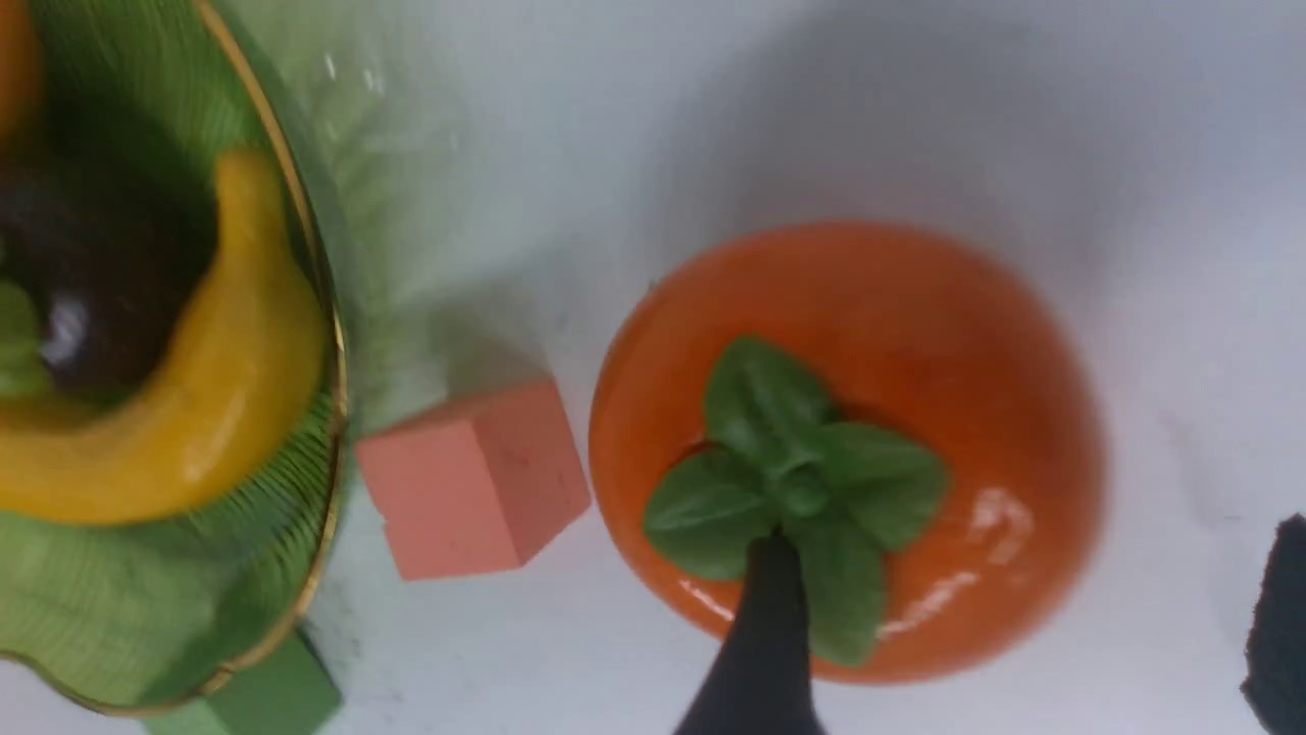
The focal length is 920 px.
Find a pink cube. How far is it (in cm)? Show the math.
Pixel: (473, 476)
Opposite edges: (385, 518), (576, 452)
Apparent span = √((576 - 385)² + (518 - 452)²) = 202 px
Actual span ≈ 4.6 cm
Depth = focal length × actual span / apparent span = 920 × 4.6 / 202 = 21.0 cm
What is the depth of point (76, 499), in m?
0.24
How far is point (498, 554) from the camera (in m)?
0.20
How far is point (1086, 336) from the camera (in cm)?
17.8
